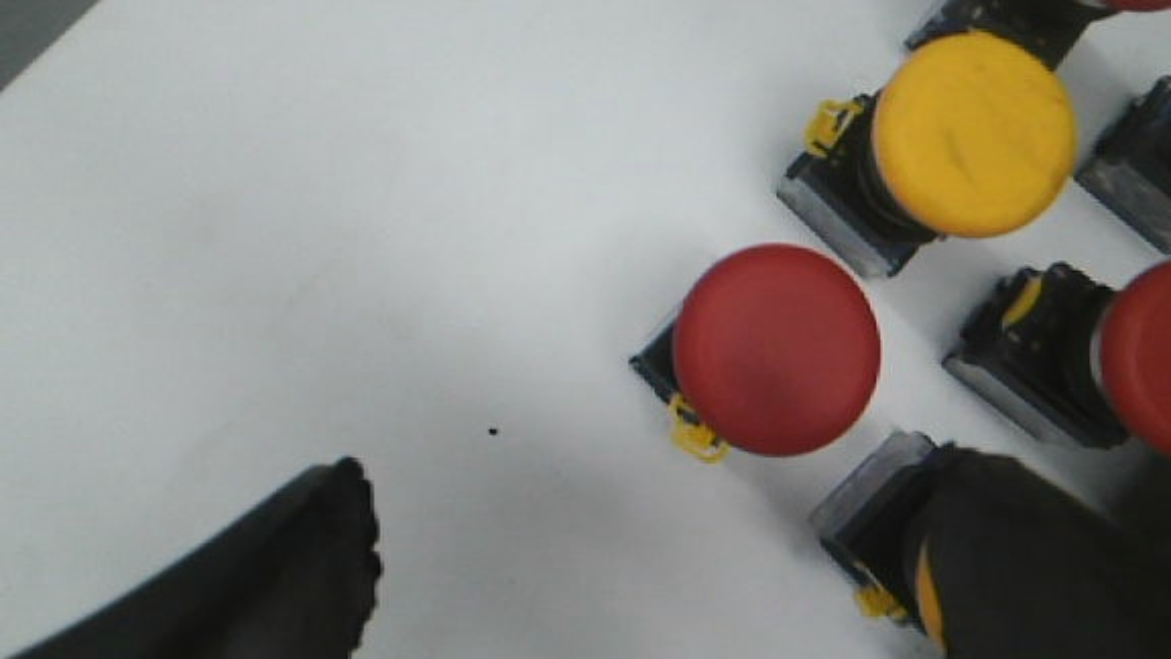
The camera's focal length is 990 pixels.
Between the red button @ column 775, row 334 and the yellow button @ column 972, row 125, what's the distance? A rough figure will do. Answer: 2in
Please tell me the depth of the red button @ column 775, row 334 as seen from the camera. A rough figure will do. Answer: 7in
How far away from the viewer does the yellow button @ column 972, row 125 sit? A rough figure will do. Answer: 7in
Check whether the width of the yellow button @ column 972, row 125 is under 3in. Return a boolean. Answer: true
